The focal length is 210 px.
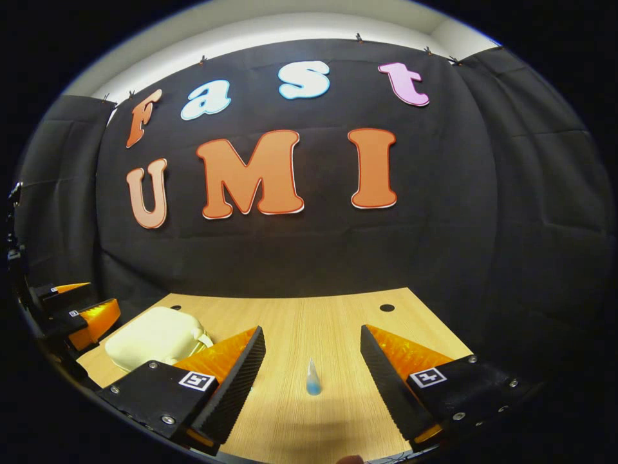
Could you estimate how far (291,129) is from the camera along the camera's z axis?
589 millimetres

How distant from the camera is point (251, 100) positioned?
22.14 inches

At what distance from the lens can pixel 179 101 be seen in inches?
21.63

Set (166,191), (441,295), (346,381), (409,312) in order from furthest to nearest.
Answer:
(441,295)
(166,191)
(409,312)
(346,381)

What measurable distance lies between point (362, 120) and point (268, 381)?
87.1 cm

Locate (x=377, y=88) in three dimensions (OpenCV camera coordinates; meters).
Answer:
(0.251, -0.596, 0.545)

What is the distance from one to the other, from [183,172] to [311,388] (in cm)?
80.5

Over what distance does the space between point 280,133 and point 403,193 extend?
0.463 m

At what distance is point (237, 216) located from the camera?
66.1 centimetres

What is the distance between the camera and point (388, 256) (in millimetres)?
697

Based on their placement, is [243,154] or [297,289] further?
[297,289]

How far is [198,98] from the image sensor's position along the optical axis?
554 millimetres

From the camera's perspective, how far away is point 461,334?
630mm

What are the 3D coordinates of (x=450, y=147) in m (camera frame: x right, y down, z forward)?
(0.535, -0.366, 0.583)

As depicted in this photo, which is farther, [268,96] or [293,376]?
[268,96]

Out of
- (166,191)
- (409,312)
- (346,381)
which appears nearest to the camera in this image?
(346,381)

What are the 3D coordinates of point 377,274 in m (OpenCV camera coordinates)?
(0.253, 0.175, 0.716)

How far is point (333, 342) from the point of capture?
0.465 metres

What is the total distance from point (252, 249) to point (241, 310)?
258mm

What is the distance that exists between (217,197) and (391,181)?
581mm

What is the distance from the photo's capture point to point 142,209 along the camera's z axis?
637mm

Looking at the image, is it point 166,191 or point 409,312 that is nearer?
point 409,312
